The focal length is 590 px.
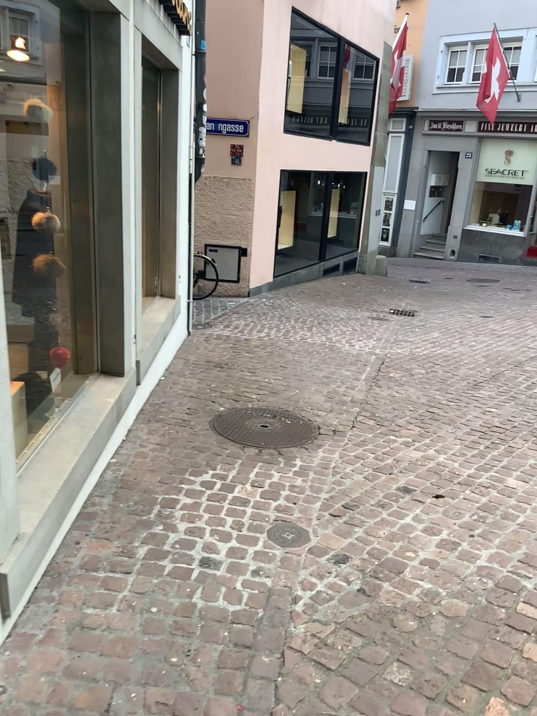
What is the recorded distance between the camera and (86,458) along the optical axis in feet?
8.88

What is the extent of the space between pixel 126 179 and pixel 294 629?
243 cm

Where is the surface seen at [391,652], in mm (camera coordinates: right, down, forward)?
(409, 994, 1960)

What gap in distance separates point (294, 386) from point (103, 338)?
1.82 meters

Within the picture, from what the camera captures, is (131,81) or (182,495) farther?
(131,81)

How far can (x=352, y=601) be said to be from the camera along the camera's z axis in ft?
7.29

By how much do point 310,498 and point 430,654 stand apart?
1152 millimetres

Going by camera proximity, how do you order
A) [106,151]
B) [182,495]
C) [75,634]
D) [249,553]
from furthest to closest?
[106,151], [182,495], [249,553], [75,634]

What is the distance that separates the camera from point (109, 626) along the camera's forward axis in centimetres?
202

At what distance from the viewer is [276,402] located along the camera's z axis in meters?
4.40

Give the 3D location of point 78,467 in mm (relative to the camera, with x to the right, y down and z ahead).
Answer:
(-822, 509, 2586)

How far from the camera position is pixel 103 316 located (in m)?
3.41

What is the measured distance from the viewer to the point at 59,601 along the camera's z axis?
2.13 meters

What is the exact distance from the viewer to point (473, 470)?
3.32m

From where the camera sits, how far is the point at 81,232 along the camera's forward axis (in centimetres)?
327

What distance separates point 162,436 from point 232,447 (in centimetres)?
44

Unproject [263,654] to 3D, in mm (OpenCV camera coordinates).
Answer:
(-15, 1005, 1963)

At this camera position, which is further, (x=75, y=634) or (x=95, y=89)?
(x=95, y=89)

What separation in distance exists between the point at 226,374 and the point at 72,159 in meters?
2.26

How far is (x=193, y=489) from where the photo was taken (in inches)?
119

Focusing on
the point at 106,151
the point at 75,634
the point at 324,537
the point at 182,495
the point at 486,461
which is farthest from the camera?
the point at 486,461

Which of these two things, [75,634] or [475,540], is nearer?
[75,634]

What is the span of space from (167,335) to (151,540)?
2534 millimetres
